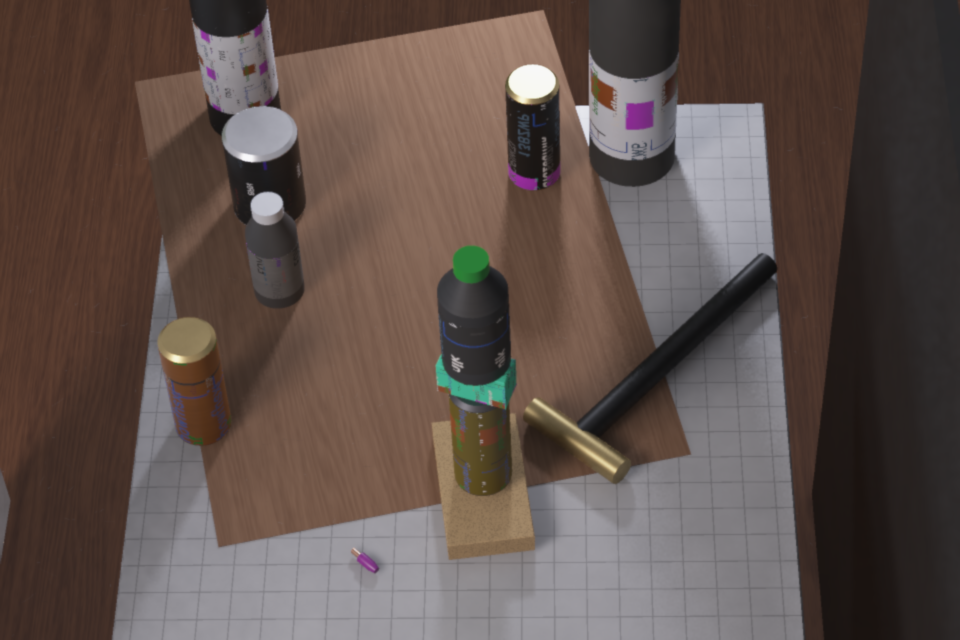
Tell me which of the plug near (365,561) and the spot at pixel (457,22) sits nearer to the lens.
The plug near (365,561)
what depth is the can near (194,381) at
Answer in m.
2.3 meters
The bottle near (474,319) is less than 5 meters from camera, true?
Yes
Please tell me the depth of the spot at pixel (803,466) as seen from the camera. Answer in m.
3.2 meters
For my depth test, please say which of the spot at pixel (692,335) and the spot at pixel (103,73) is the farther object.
The spot at pixel (103,73)
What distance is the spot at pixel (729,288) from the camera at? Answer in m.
2.4 meters
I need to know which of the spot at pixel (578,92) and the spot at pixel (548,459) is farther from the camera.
The spot at pixel (578,92)
